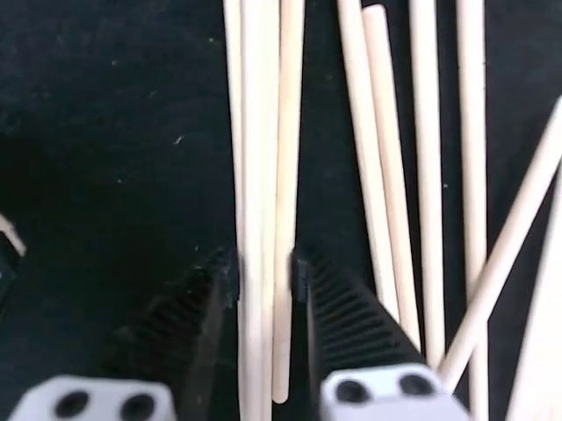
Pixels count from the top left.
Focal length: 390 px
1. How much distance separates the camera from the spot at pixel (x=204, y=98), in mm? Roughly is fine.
approx. 114 millimeters
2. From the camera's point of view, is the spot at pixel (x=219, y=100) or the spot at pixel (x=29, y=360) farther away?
the spot at pixel (x=29, y=360)
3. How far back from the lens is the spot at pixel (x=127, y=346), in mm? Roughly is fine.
approx. 89 millimeters
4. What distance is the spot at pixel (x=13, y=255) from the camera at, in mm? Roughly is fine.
approx. 127 millimeters
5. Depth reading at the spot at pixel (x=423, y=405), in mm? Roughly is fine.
approx. 73 millimeters
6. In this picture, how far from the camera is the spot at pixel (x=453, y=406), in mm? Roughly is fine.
approx. 73 millimeters
